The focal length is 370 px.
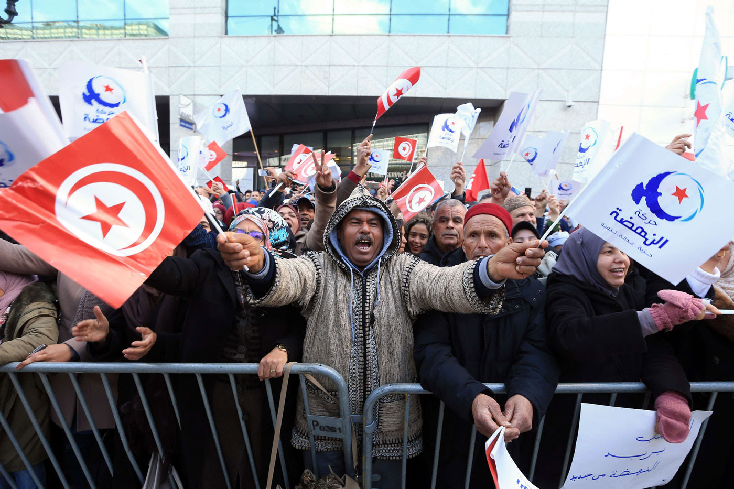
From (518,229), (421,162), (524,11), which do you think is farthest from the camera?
(524,11)

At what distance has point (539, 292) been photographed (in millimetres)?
2049

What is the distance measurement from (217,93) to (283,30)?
11.5ft

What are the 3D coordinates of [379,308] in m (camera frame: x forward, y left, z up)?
(2.01, -0.07, -0.35)

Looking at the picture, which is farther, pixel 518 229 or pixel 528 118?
pixel 528 118

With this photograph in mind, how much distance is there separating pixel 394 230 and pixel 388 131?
613 inches

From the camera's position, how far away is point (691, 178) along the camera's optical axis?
4.95 ft

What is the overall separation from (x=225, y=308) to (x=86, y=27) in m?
18.9

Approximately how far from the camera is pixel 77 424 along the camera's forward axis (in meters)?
2.38

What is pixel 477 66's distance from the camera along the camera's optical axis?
13.5 m

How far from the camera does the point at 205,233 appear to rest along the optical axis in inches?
104

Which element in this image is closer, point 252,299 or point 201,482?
point 252,299

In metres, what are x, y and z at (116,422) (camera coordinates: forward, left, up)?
(2.09, 1.41, -1.00)

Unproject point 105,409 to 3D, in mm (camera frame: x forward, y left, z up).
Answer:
(2379, 1673, -1055)

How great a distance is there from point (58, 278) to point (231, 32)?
15093 millimetres

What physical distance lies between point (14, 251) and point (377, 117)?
11.0ft

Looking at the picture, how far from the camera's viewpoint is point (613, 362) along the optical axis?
1.99m

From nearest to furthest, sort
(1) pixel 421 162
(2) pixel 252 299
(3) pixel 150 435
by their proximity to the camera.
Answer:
(2) pixel 252 299, (3) pixel 150 435, (1) pixel 421 162

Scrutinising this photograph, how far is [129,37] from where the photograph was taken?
1473 cm

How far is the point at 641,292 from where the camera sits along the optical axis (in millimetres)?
2121

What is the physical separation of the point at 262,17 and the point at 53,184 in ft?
51.7

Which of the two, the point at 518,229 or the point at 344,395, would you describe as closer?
the point at 344,395

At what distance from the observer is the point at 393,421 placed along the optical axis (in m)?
2.05
